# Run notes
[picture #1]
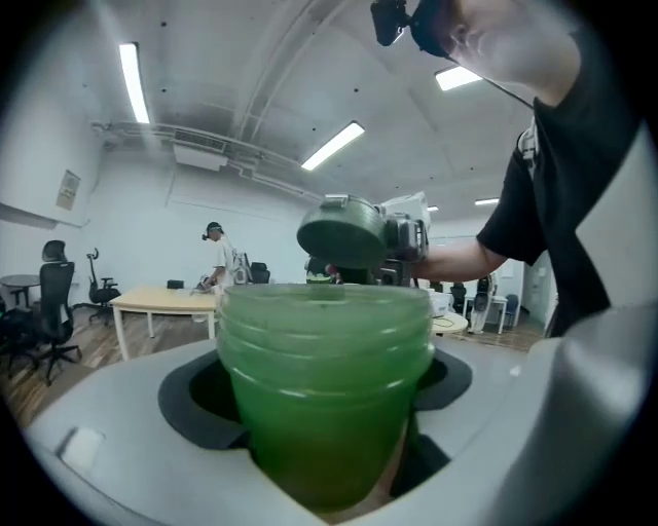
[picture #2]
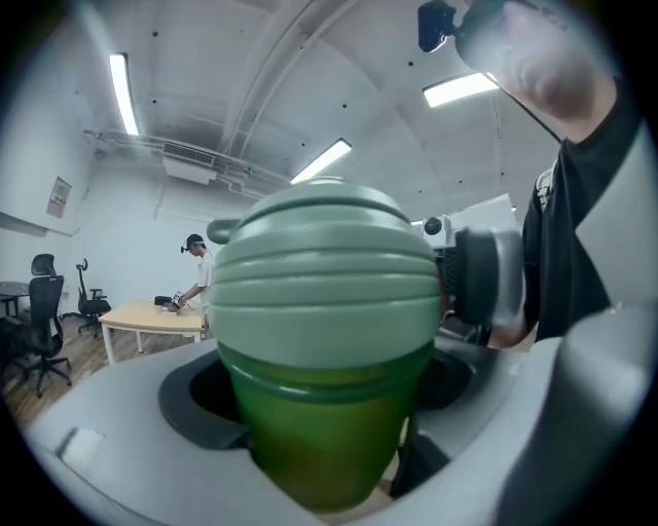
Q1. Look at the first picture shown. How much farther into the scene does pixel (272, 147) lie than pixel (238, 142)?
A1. about 0.95 metres

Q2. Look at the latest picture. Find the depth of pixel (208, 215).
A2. about 2.59 metres

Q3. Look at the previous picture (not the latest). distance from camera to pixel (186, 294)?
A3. about 1.38 metres

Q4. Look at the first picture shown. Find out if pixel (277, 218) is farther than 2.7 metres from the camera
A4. yes

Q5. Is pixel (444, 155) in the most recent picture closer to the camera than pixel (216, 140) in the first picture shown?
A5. no

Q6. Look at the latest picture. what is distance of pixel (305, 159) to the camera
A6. about 2.87 metres

